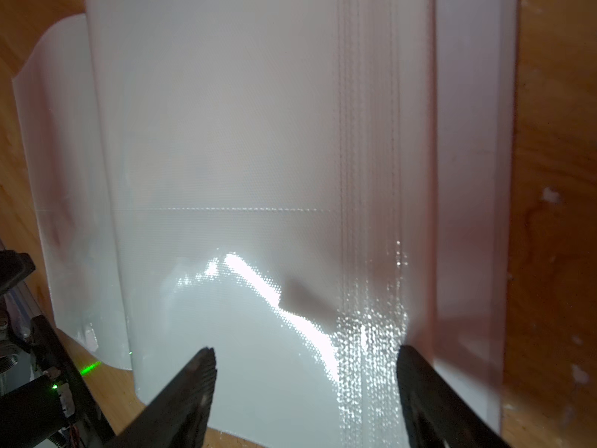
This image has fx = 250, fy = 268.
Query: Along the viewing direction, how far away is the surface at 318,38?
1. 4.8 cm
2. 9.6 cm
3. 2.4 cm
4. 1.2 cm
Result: 2
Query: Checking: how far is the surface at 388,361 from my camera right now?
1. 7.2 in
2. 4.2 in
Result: 2
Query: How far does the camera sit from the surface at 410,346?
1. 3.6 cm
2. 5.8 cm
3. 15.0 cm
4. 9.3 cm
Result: 4
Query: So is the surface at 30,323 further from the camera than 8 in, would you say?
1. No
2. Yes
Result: 2
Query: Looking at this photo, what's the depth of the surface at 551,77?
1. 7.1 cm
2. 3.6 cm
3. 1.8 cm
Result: 1
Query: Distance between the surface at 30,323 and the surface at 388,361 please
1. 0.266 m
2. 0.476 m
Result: 2
